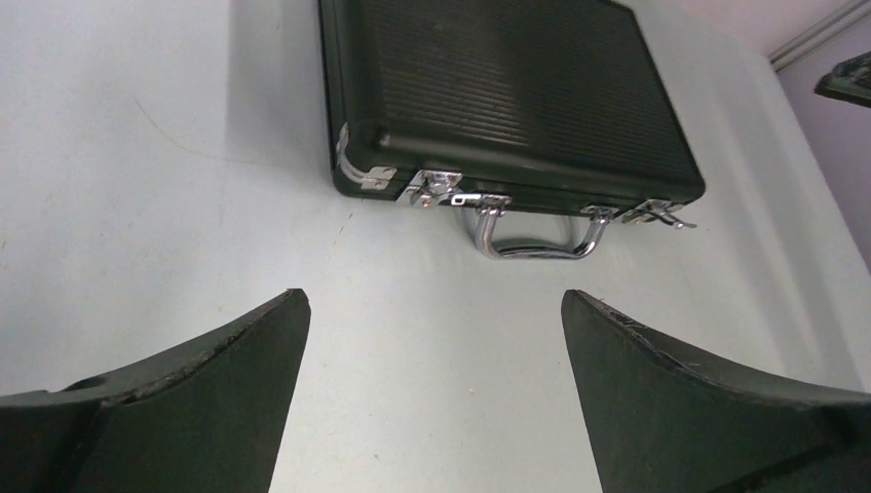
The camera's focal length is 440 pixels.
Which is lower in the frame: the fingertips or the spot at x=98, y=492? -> The spot at x=98, y=492 is lower in the frame.
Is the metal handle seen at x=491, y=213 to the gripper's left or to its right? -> Compared with the jaws, the metal handle seen at x=491, y=213 is off to the right.
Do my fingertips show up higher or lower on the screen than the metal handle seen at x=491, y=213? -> The fingertips are lower in the camera image.
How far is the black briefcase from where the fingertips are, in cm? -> The distance from the fingertips to the black briefcase is 16.3 cm.
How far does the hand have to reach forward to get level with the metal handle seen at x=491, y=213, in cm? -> Only counting the approach direction, the metal handle seen at x=491, y=213 is forward of the fingertip plane by 11.8 cm.
